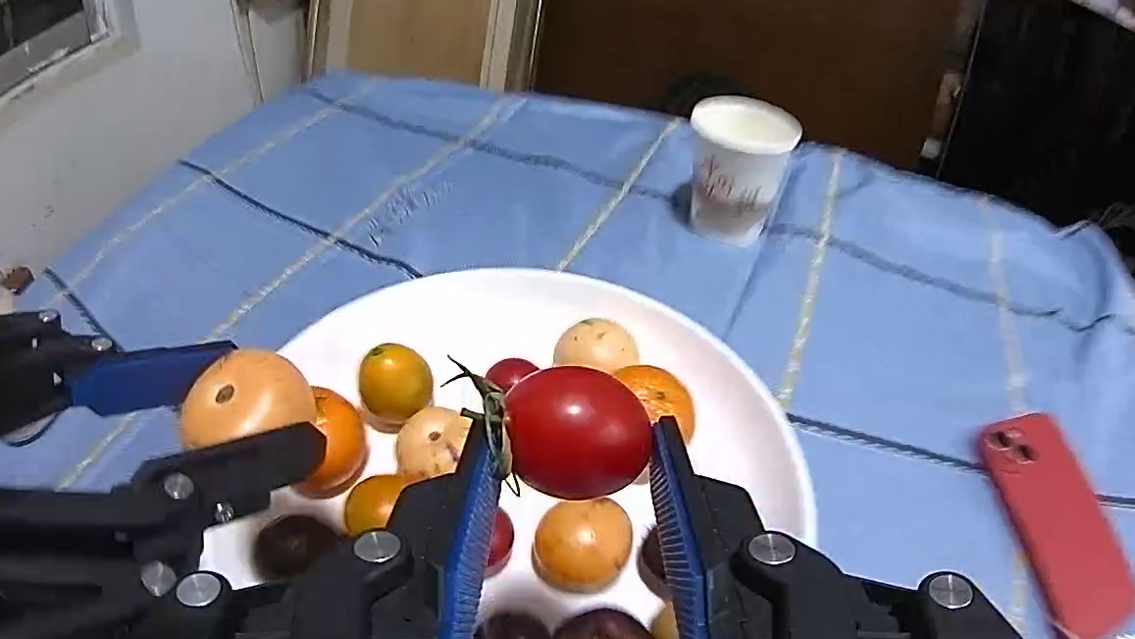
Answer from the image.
(1) In the OpenGL convention, where the camera looks down the negative z axis, which object has a z value nearer to zero, the red phone or the red tomato at pixel (580, 431)?
Solution: the red tomato
(2) In a mirrored copy of this image, which would be further left, the red tomato at pixel (580, 431) or the red phone?
Solution: the red phone
(3) To bring the red tomato at pixel (580, 431) horizontally closer to the red phone, is moving it leftward in the image the wrong way?
Solution: yes
(4) Would the red tomato at pixel (580, 431) take up more of the picture if it were relocated to the red phone's position?
Solution: no
